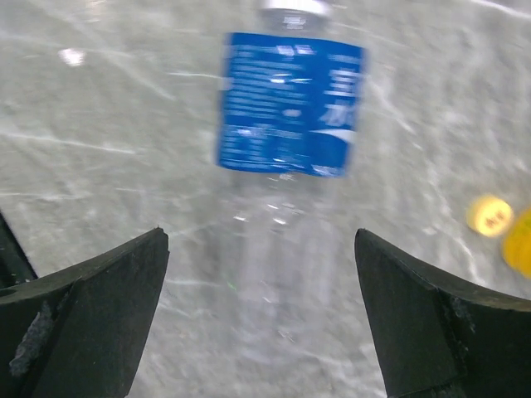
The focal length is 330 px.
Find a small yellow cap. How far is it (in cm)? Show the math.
Location: (489, 215)
Endpoints: (480, 233), (500, 199)
Span in pixels = sqrt((500 - 480)^2 + (233 - 199)^2) = 39 px
True span: about 2.9 cm
Depth = focal length * true span / span in pixels = 330 * 2.9 / 39 = 24.5 cm
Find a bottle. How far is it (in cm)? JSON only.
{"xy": [279, 235], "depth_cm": 23.2}
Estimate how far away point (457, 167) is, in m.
0.237
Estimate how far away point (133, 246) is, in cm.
11.8
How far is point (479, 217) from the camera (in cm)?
24.6
